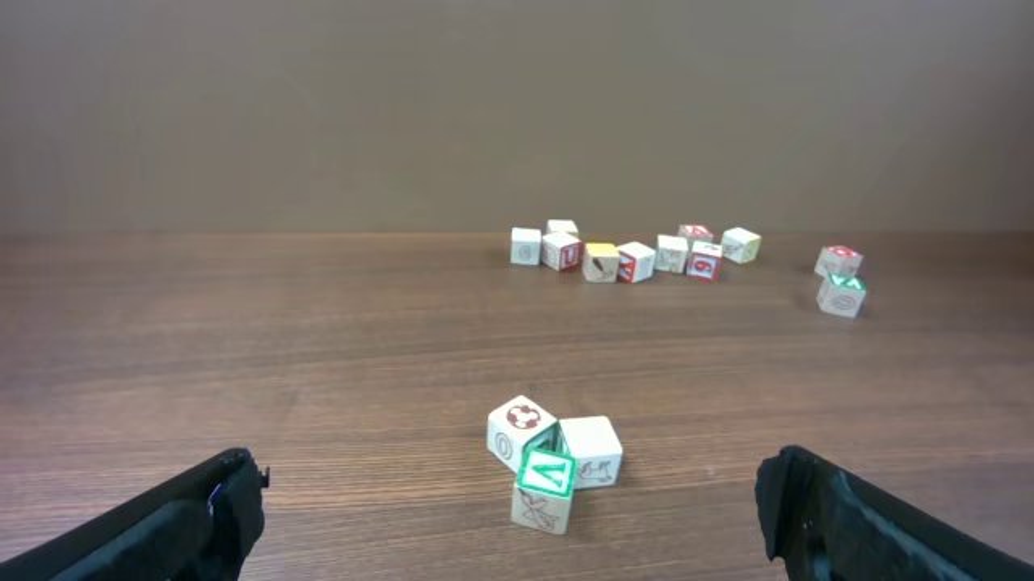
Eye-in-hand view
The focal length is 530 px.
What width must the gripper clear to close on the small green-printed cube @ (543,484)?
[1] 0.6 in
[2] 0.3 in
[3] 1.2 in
3
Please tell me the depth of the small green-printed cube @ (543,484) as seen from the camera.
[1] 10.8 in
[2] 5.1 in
1
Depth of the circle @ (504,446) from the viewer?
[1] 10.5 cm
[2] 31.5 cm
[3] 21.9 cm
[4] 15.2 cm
2
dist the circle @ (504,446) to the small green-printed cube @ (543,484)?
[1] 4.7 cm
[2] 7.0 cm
1
